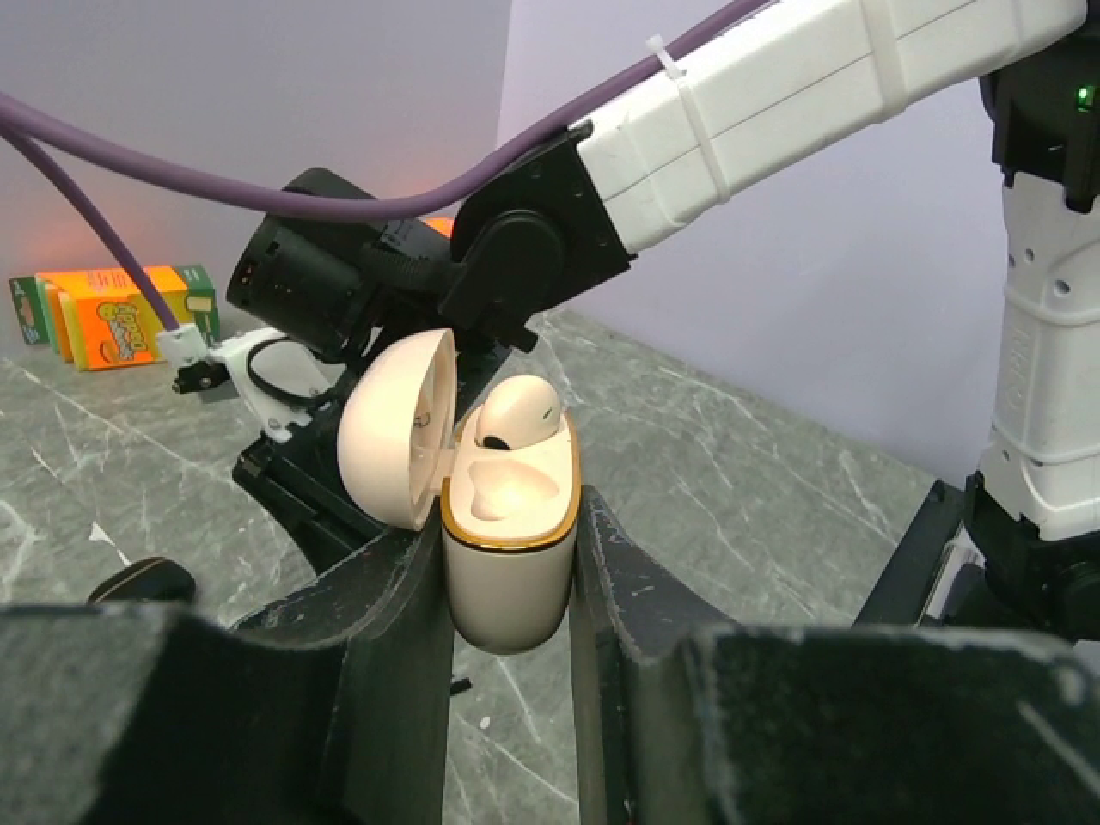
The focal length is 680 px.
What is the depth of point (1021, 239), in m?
0.313
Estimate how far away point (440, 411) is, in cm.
12.1
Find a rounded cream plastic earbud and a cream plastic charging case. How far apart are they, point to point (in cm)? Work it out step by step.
Rounded cream plastic earbud: at (521, 413), depth ≈ 12.5 cm
Cream plastic charging case: at (509, 502), depth ≈ 11.2 cm
Offset in the image plane ≈ 1.5 cm
Depth offset = 12.5 - 11.2 = 1.3 cm
Straight-line distance = √(offset in the image plane² + depth offset²) = √(1.5² + 1.3²) = 2.0 cm
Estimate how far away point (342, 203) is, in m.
0.237
